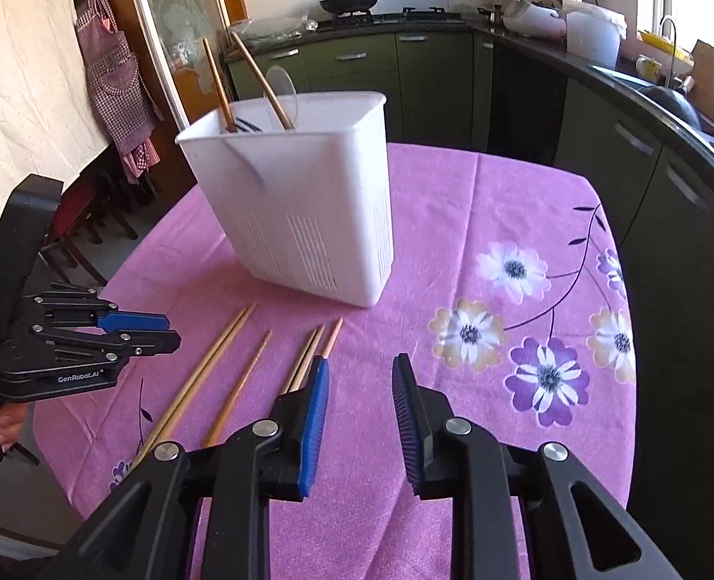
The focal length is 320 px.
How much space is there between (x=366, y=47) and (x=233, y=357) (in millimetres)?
1638

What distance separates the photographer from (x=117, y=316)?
188 mm

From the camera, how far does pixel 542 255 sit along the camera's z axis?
0.924 ft

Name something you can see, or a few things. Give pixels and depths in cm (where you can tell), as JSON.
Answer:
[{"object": "hanging apron", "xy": [112, 73]}, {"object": "white slotted utensil holder", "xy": [307, 205], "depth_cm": 19.4}, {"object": "table", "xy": [517, 205], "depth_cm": 33.0}]

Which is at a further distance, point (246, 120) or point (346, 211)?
point (246, 120)

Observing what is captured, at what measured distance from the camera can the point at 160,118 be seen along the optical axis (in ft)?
3.356

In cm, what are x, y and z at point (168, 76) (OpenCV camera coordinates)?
(-71.0, -80.6, 87.1)

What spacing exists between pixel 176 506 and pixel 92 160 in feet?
4.703

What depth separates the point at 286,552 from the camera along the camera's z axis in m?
0.156

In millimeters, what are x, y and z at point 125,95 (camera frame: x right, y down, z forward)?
(-909, -763, 851)

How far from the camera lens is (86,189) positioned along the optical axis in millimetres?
1318

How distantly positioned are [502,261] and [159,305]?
1.167 feet

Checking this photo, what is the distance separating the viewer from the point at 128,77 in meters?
0.814

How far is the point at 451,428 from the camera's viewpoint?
81mm

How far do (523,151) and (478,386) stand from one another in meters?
1.181

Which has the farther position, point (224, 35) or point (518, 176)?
point (224, 35)

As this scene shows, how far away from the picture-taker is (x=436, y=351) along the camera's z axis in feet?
0.780

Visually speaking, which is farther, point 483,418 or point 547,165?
point 547,165
